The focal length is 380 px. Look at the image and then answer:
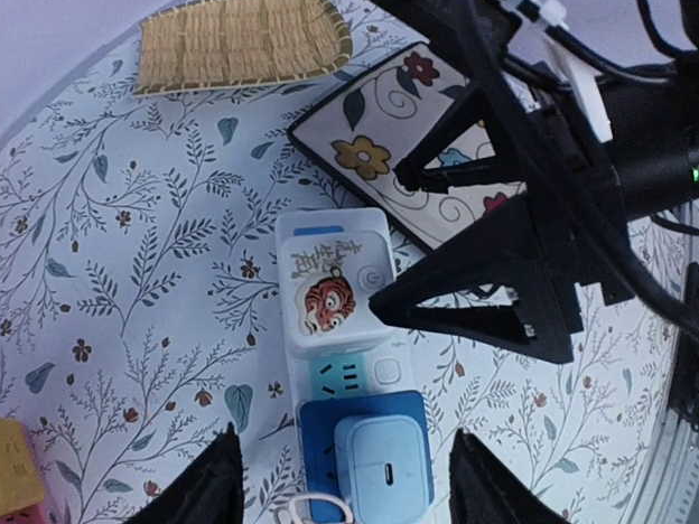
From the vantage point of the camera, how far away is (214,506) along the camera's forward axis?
0.224 feet

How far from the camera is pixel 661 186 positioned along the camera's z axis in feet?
0.329

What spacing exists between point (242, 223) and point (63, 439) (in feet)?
0.709

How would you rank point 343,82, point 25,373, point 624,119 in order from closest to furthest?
point 624,119
point 25,373
point 343,82

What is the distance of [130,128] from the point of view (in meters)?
0.294

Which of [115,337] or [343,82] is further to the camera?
[343,82]

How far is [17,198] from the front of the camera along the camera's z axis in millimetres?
252

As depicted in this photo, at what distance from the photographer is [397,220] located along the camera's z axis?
0.922 ft

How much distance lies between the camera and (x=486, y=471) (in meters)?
0.072

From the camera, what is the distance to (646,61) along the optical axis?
1.017 feet

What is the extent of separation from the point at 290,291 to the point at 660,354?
0.391 m

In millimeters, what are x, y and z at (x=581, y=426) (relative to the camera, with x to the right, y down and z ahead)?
(201, 142, 268)

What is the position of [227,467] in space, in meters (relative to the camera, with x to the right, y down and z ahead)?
(-0.029, 0.049, 0.079)

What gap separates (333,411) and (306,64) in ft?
1.007

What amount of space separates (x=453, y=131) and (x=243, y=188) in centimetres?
17.3

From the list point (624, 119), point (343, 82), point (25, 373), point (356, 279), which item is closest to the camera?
point (624, 119)

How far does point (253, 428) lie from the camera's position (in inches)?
9.15

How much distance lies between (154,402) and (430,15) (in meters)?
0.264

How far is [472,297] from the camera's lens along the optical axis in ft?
0.948

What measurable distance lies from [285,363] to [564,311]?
19.2 centimetres

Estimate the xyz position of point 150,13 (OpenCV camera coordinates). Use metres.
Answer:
(-0.254, -0.317, 0.372)

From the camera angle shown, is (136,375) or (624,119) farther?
(136,375)

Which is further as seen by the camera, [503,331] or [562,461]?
[562,461]
